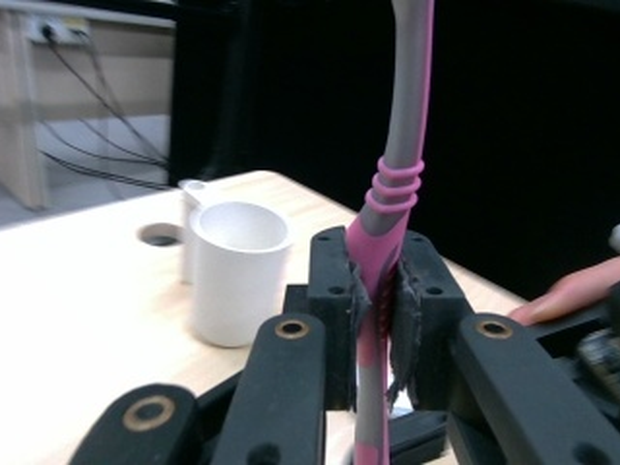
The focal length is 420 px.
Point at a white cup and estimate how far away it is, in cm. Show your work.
Pixel: (241, 235)
Edges: (219, 345), (245, 202)
Apparent size = √((245 - 219)² + (345 - 202)²) = 145 px
Physical size ≈ 11.4 cm
Depth = focal length · physical size / apparent size = 420 · 11.4 / 145 = 33.0 cm
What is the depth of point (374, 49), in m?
0.952
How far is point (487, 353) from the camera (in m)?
0.063
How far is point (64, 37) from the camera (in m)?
1.289
